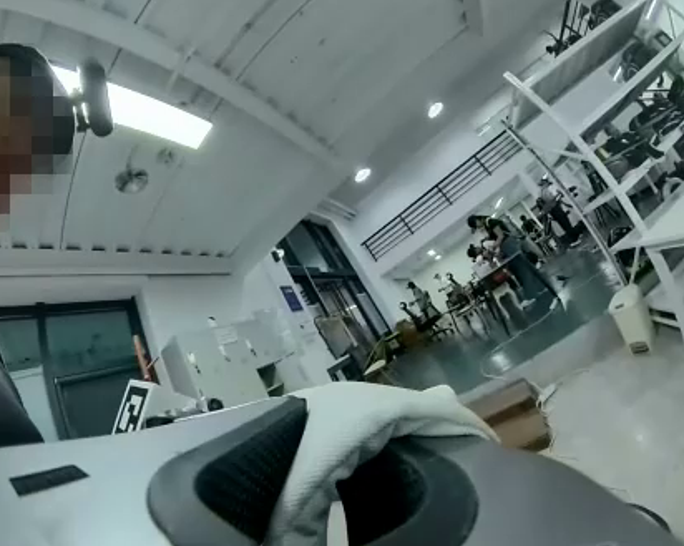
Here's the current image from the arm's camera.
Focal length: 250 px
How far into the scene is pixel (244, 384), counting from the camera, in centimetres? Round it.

about 192 cm

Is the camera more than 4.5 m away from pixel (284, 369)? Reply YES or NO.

NO

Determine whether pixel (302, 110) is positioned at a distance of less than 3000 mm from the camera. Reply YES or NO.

YES

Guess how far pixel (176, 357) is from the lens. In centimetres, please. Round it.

about 168 cm

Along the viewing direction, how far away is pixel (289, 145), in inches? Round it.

about 84 in

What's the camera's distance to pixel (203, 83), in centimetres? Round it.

about 110 cm

